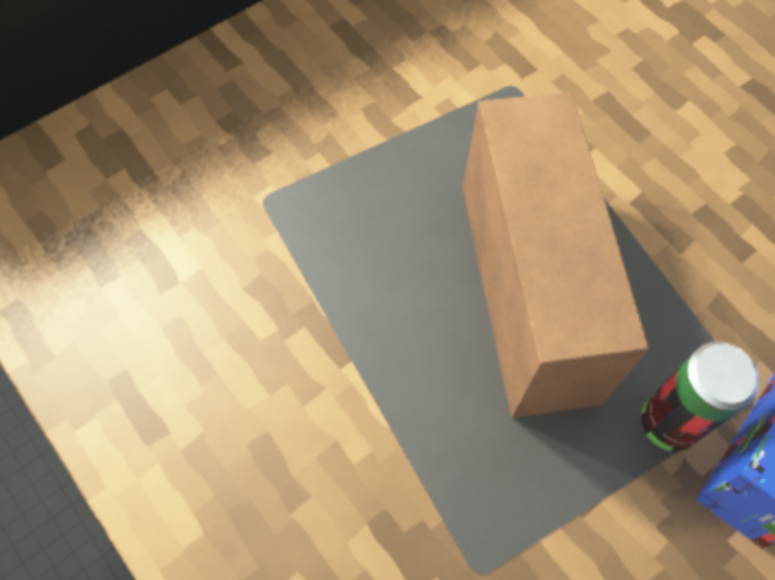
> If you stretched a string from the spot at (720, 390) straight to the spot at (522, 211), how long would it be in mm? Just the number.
199
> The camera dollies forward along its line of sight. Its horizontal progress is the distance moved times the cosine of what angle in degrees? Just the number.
66
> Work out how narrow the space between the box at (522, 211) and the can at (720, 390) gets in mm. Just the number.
34
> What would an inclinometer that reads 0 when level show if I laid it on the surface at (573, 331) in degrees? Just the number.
0
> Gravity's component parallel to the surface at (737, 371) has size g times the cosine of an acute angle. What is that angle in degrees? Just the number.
90
